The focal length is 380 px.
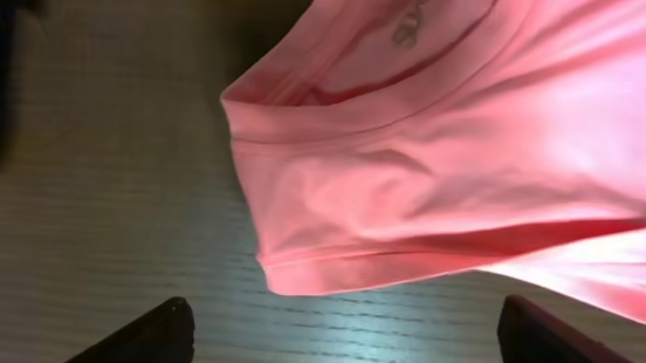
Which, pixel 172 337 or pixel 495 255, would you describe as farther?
pixel 495 255

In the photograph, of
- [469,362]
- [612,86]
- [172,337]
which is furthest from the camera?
[469,362]

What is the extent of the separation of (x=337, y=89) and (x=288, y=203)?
2.02 inches

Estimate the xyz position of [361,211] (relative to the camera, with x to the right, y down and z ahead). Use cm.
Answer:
(1.6, 1.3, 16.0)

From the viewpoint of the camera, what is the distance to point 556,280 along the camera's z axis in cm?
16.8

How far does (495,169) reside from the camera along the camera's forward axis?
0.16 meters

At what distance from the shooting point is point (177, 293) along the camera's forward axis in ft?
0.58

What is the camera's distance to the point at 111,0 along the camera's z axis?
155 mm

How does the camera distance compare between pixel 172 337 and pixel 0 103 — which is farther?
pixel 0 103

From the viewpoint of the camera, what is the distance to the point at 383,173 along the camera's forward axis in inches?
6.29

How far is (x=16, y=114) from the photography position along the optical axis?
0.539 feet

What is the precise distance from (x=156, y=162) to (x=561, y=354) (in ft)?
0.52

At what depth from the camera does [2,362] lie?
0.604 feet

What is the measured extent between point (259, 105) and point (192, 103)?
0.03 m

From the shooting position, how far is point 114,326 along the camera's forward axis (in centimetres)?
17.9

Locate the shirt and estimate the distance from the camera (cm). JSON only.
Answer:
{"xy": [453, 146], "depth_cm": 15.8}

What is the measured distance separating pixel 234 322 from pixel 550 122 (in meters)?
0.17

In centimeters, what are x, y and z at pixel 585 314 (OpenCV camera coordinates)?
(12.3, 6.2, 17.1)
